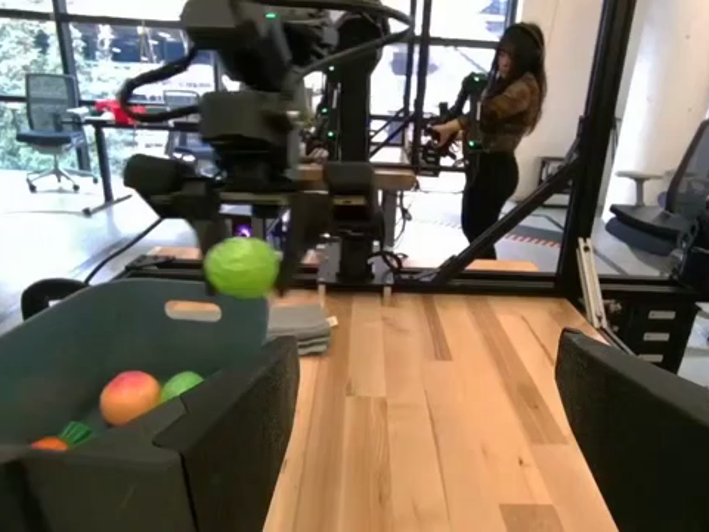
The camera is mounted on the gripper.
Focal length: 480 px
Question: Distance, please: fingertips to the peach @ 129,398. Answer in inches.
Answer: 16.1 in

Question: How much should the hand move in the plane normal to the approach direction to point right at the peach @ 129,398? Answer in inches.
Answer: left 9.4 in, down 7.8 in

